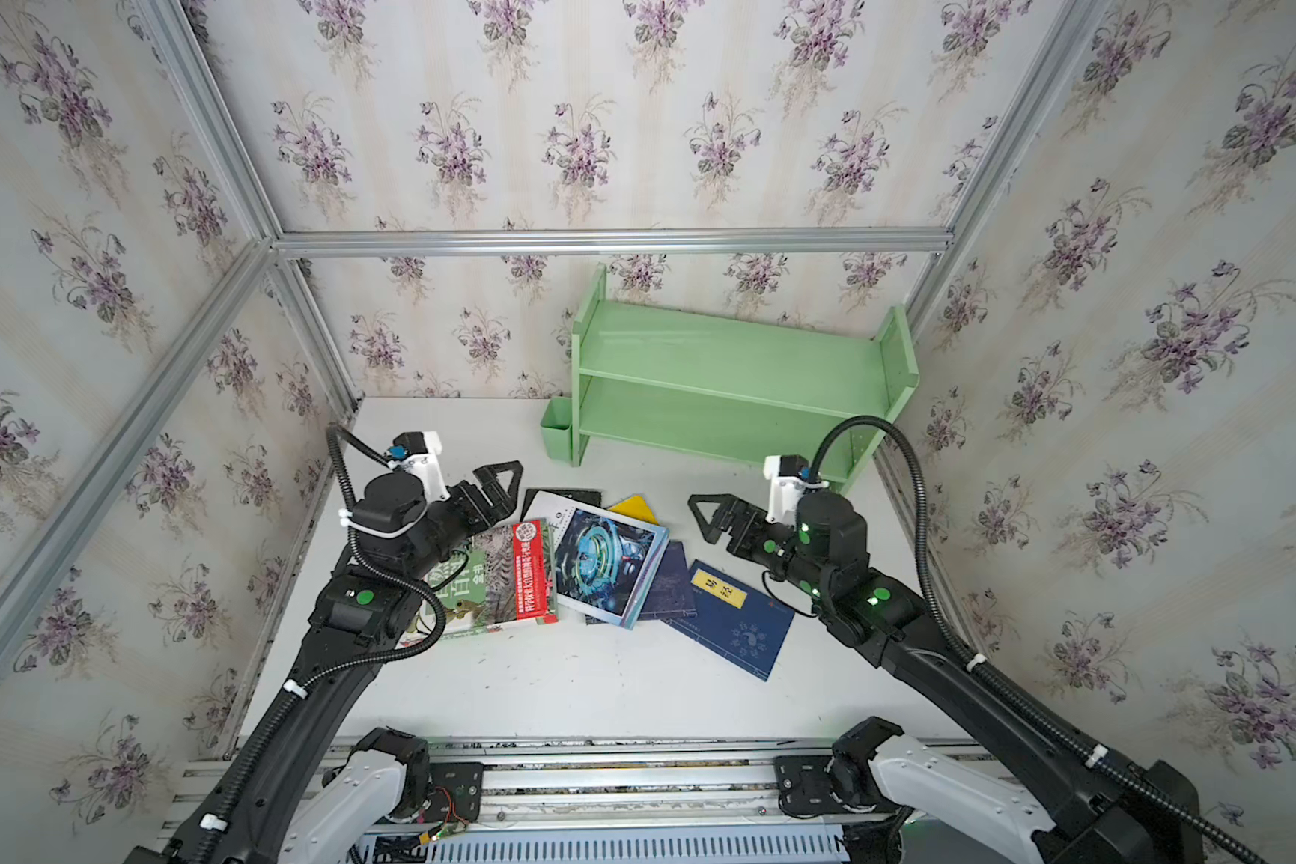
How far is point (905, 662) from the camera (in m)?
0.522
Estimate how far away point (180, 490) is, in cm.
77.6
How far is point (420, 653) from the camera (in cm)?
50.2
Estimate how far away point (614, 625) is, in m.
0.860
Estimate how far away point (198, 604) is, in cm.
80.2
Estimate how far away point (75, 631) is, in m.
0.610
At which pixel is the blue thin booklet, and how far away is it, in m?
(748, 627), 0.892 m
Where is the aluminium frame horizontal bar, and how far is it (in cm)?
(504, 242), 101.8 cm
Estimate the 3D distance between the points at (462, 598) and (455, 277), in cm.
62.2
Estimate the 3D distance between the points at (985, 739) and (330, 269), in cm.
121.9
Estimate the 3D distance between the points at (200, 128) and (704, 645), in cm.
108.8
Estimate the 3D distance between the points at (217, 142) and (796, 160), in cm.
91.0
